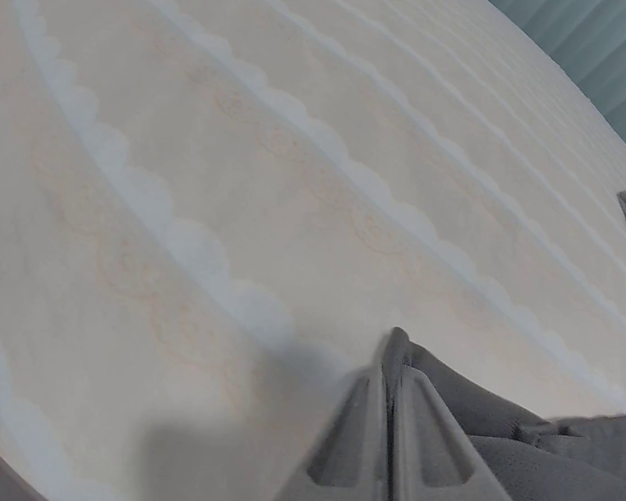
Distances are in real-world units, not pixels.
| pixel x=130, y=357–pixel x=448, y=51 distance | 35.3cm |
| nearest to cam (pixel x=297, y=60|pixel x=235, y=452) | pixel x=235, y=452 |
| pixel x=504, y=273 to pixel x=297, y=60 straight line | 17.3cm |
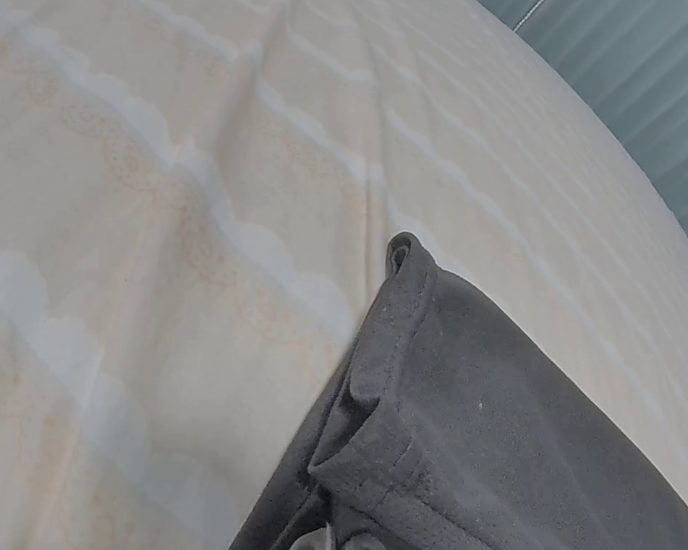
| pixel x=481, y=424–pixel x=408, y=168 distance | 14.1cm |
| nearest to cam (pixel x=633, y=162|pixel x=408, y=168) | pixel x=408, y=168 |
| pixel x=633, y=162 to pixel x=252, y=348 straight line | 131.0cm |
